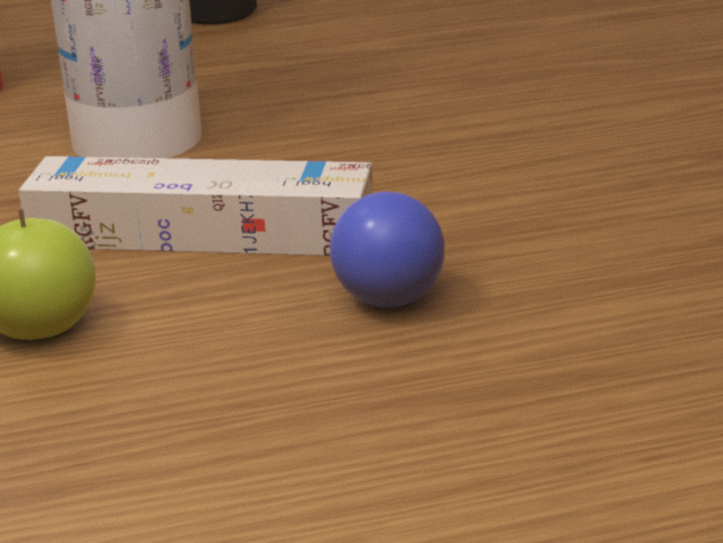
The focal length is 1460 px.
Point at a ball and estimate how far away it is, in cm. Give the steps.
Position in the image: (387, 249)
Edge pixels: (387, 192), (387, 307)
Apparent span = 307 - 192 = 115 px
Real span ≈ 5.9 cm
Depth = focal length · real span / apparent span = 1460 · 5.9 / 115 = 74.9 cm
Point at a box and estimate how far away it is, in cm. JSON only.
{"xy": [196, 203], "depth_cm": 82.2}
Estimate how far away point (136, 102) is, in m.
0.933
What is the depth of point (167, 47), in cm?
92.9
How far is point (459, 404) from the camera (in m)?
0.688
